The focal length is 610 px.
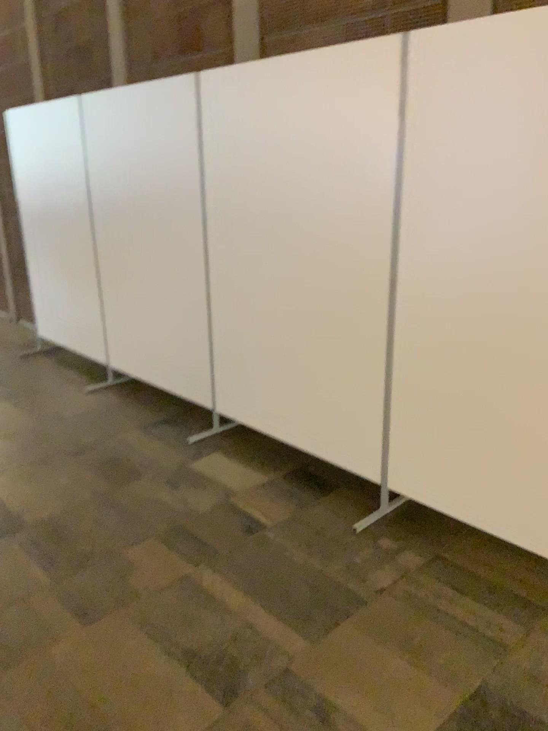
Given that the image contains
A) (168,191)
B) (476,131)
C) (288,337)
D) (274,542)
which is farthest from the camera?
(168,191)

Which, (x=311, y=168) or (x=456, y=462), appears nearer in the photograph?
(x=456, y=462)

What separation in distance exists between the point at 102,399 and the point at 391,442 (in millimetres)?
2265

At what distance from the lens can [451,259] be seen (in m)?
2.20

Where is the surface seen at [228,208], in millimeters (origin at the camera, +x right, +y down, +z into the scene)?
(-235, -776, 3061)

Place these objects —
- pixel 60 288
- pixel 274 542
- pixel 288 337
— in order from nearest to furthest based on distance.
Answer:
pixel 274 542 < pixel 288 337 < pixel 60 288

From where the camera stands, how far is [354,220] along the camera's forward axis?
2.49m

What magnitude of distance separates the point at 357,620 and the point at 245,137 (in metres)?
2.12

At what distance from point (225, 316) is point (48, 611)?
5.45 ft

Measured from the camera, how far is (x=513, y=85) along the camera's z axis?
1.91 m

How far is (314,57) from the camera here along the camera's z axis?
2.45 m

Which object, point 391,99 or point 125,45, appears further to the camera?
point 125,45

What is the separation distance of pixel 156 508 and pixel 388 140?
1871 millimetres

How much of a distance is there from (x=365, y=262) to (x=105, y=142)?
2099 mm

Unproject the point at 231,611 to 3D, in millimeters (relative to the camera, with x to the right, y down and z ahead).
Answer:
(-156, 882, 2174)

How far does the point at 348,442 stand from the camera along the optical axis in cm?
281

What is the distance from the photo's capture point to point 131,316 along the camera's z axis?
400 centimetres

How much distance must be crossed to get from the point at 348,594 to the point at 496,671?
561mm

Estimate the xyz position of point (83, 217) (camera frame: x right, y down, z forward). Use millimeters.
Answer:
(-1319, -1003, 4188)

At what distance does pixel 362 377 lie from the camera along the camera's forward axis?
2643 mm

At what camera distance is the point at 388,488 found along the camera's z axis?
269cm

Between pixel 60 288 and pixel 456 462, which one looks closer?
pixel 456 462

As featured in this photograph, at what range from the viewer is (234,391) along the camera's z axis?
11.0ft
